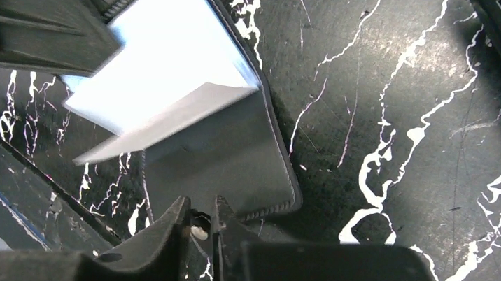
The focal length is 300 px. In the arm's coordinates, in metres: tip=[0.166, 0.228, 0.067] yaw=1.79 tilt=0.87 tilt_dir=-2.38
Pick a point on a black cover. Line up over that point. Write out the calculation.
Black cover: at (224, 159)
Spot straight below the gripper: (245, 181)
Offset right in the picture: about -0.015 m
Offset up in the picture: about 0.014 m
Picture right, in the arm's axes = (cos(yaw), sin(yaw)) = (cos(1.79), sin(1.79)) = (-0.217, 0.976)
Picture up, in the arm's axes = (-sin(yaw), cos(yaw)) = (-0.976, -0.217)
Move = offset right * picture right + offset up * picture up = -0.015 * (-0.217, 0.976) + 0.014 * (-0.976, -0.217) = (-0.010, -0.018) m
New position = tip + move = (0.166, 0.228) + (-0.010, -0.018) = (0.156, 0.210) m
Distance to move = sqrt((-0.010)^2 + (-0.018)^2) = 0.021 m
Lined up to begin with (within 0.02 m)? 0.021 >= 0.02, so no
